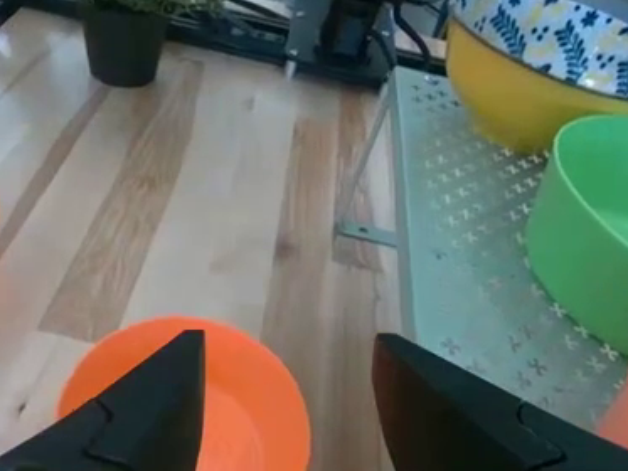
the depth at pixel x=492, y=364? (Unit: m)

0.198 m

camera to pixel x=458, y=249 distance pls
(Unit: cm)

24.0 cm

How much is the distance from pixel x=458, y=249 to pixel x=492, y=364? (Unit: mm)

57 mm

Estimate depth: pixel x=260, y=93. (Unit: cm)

57.7 cm

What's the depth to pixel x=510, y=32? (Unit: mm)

349 mm

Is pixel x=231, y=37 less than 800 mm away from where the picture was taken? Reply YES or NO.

YES

